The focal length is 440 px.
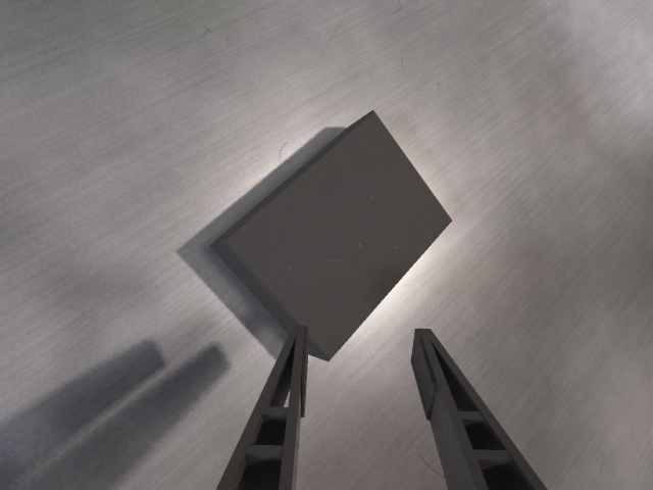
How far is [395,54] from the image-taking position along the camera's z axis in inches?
7.55

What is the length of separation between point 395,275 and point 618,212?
17.4 cm

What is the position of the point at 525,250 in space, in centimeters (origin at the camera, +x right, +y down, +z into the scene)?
(9.8, 0.3, 21.7)

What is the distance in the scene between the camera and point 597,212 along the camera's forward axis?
24.4cm

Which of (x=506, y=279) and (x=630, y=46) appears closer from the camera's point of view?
(x=506, y=279)

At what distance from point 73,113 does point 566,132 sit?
0.762 ft

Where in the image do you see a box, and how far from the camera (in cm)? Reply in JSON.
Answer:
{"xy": [336, 236], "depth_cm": 14.9}

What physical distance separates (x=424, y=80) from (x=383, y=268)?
0.314ft

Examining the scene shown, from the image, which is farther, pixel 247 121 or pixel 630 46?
pixel 630 46

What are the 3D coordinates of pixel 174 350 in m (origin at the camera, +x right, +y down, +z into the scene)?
(-0.049, 0.034, 0.143)

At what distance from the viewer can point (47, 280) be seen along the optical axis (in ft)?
0.424

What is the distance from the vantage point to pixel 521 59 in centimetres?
22.7

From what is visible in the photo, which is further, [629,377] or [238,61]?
[629,377]

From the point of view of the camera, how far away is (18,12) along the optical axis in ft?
0.432

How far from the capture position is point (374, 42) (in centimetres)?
18.8

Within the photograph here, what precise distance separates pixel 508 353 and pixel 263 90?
0.159 m

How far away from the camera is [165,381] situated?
0.462 feet

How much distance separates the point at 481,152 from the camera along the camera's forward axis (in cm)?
20.9
